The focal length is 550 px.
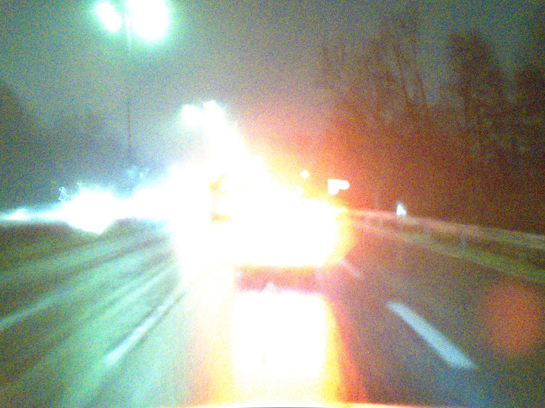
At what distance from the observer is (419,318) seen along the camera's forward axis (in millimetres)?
7123

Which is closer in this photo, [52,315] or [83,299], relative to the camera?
[52,315]

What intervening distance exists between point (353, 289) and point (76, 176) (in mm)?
50519

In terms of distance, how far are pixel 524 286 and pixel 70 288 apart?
25.9 feet

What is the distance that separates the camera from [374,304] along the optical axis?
26.7 ft

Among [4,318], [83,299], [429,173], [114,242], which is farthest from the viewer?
[429,173]

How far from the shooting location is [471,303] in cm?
821

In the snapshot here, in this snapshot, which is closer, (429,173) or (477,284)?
(477,284)

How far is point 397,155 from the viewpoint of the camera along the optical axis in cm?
3376

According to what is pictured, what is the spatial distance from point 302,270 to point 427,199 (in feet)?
80.8

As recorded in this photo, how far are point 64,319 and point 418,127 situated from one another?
33.0m

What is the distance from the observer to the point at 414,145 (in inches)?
1325

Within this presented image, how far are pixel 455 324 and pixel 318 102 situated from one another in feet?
101

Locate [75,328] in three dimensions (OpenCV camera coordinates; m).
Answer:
(-2.28, 1.38, 6.43)

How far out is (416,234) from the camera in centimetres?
2224

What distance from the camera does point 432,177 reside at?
37102 millimetres

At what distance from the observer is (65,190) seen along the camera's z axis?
53917mm

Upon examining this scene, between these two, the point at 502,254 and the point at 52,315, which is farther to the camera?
the point at 502,254

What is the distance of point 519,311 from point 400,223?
1705 centimetres

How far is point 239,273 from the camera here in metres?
9.95

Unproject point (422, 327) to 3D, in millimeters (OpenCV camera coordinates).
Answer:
(1816, 1428, 6635)

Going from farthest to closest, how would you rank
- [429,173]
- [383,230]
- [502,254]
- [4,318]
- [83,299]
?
[429,173]
[383,230]
[502,254]
[83,299]
[4,318]

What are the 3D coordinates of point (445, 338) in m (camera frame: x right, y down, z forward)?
(1.96, 1.45, 6.20)
